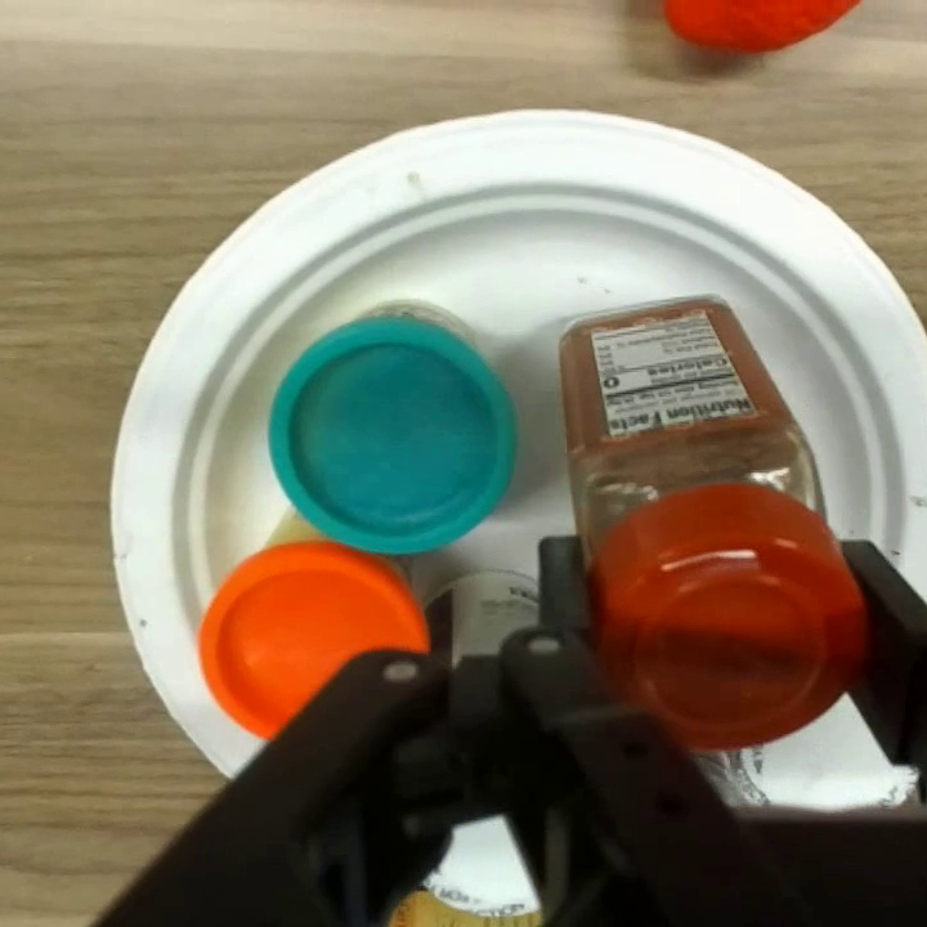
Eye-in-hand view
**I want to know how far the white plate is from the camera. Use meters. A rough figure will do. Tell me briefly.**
About 0.22m.

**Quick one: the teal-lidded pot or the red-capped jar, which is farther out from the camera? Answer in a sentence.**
The teal-lidded pot is further away.

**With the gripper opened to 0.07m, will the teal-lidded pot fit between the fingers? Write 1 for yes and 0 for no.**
1

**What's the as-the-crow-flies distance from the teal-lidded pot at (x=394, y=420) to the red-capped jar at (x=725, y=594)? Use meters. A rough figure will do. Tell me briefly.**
About 0.08m apart.

